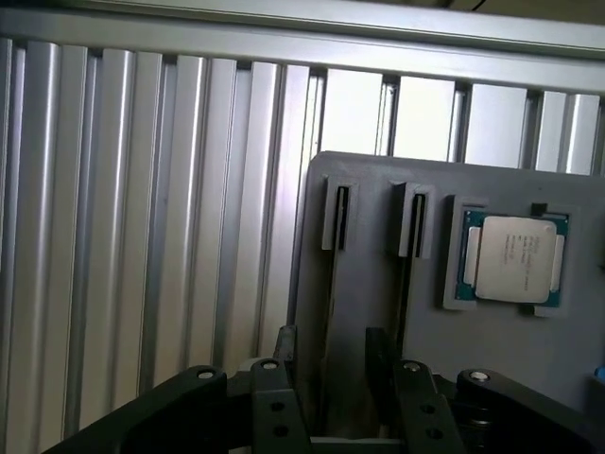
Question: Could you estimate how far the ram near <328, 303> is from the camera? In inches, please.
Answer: Looks like 7.7in.

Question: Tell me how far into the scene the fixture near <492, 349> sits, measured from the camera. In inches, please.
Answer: It's roughly 7.8in from the lens.

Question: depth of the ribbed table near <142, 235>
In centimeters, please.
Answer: Its depth is about 20.4cm.

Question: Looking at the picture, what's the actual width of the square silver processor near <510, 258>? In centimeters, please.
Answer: About 3.8cm across.

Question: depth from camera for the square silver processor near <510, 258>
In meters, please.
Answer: 0.184m or so.

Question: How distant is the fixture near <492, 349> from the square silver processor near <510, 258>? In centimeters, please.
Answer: Approximately 5.3cm.

